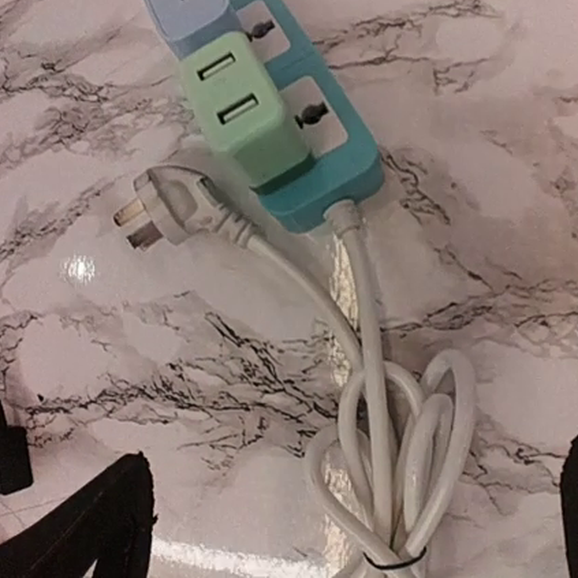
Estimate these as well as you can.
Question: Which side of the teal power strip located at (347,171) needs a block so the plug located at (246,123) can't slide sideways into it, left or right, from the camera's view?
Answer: left

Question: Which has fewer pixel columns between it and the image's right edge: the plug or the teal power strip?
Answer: the teal power strip

